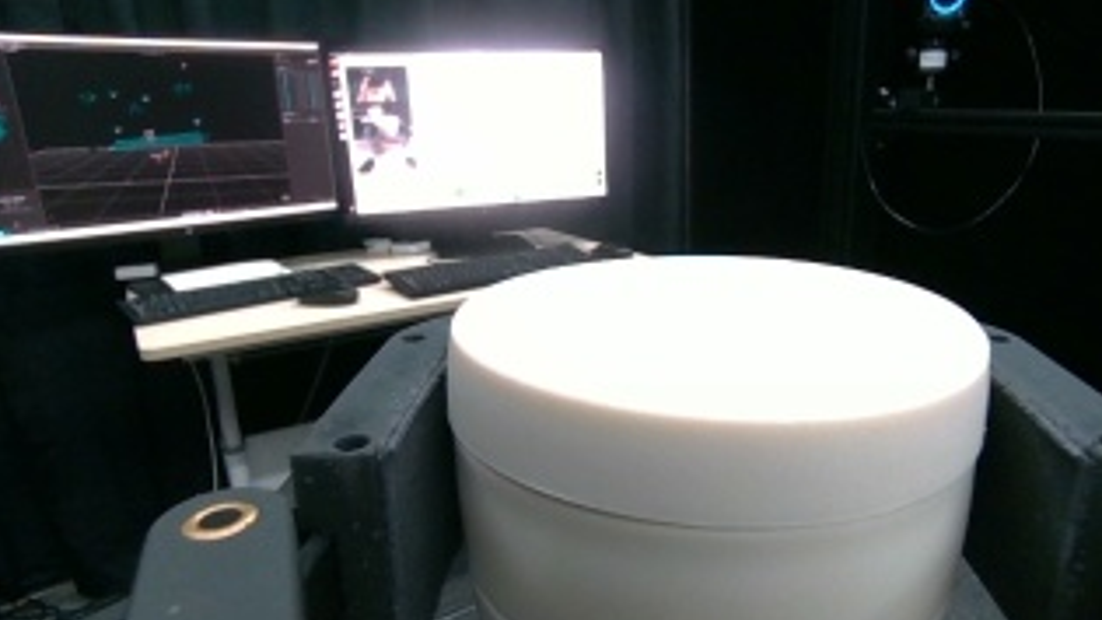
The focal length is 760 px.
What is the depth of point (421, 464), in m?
0.079
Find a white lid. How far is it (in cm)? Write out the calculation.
Location: (718, 366)
Opposite edges: (449, 390), (984, 390)
Apparent span = 984 − 449 = 535 px
Actual span ≈ 5.0 cm
Depth = focal length × actual span / apparent span = 760 × 5.0 / 535 = 7.1 cm
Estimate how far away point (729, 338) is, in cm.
7.4
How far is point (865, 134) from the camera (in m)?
1.285
